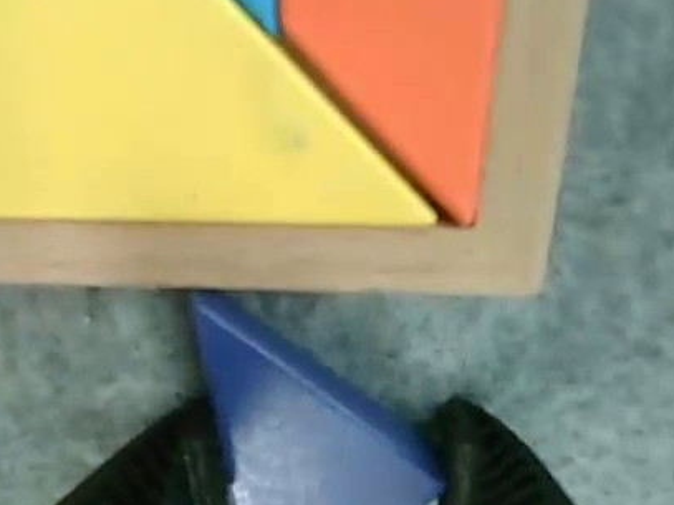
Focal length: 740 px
Does the point at x=621, y=350 lie beyond 200mm of the camera? (yes/no)
No
Roughly how far is the point at x=77, y=270 from the point at x=621, y=350 in the actual scene in millimeters?
75mm
what depth is the point at x=77, y=270 at
Give it in millimeters.
94mm
